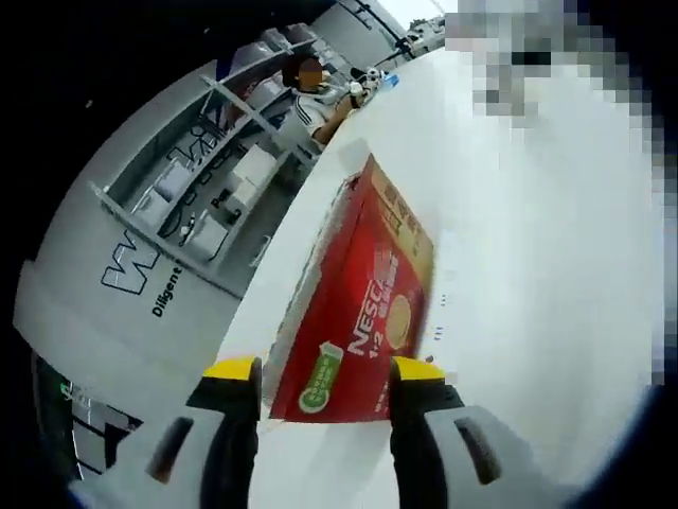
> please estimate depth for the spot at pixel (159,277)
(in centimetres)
168.1 centimetres.
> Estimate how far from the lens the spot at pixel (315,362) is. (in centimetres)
13.8 centimetres.
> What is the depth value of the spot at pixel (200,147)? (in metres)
Roughly 2.017 metres.
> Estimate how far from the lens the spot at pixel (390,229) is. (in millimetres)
That's 218 millimetres.
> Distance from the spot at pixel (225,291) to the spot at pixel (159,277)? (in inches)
The distance is about 28.9 inches.
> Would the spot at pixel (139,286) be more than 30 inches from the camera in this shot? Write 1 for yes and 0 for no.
1
